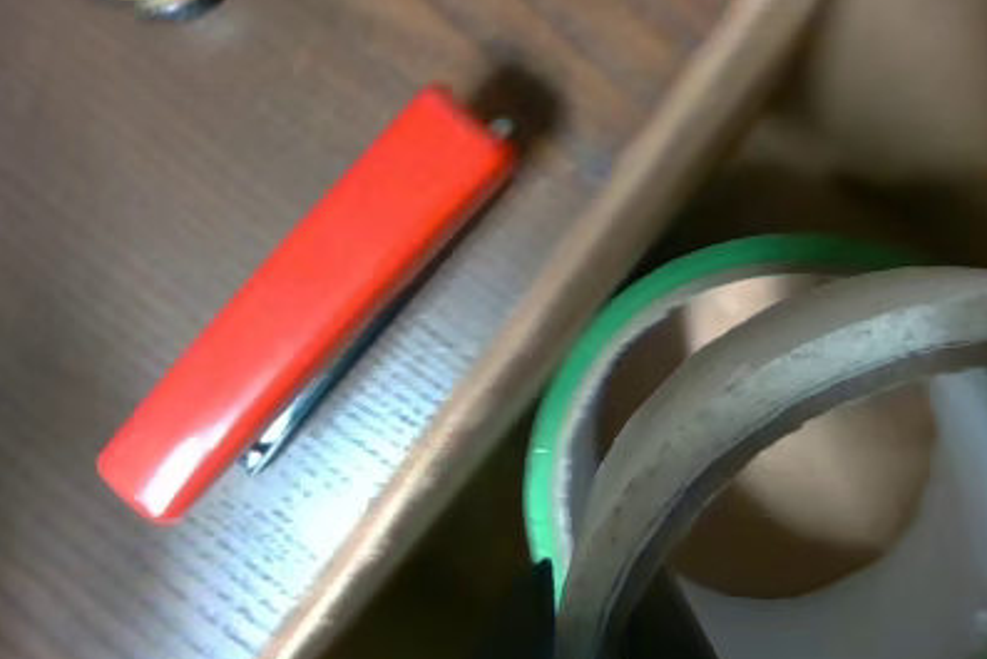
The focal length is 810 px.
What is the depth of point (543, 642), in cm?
7.5
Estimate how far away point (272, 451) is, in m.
0.190
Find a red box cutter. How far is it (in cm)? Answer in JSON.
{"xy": [408, 192], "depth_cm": 15.2}
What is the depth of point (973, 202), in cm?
17.5
